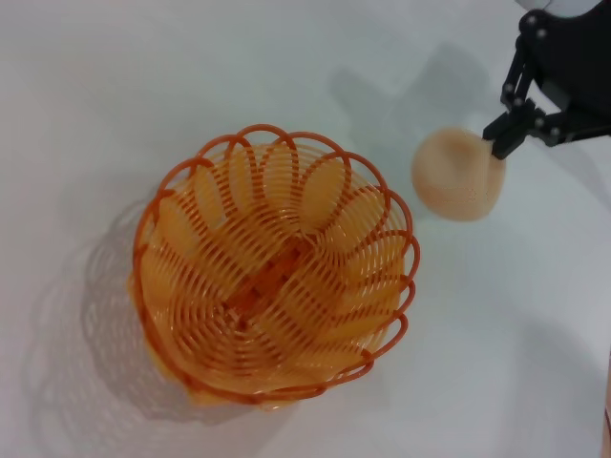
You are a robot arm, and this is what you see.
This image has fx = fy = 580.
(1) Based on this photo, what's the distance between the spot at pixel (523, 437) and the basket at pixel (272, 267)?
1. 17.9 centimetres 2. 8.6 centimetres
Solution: 1
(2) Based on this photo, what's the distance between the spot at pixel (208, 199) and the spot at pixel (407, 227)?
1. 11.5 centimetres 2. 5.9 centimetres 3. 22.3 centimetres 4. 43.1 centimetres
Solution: 1
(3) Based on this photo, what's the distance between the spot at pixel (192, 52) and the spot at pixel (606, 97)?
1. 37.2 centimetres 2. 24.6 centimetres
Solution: 2
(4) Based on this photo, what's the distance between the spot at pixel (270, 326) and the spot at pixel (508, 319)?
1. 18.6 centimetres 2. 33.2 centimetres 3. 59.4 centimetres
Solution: 1
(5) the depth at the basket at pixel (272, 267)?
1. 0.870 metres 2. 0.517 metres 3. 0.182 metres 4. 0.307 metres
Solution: 4
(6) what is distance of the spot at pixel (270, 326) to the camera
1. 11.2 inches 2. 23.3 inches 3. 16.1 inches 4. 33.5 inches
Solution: 1
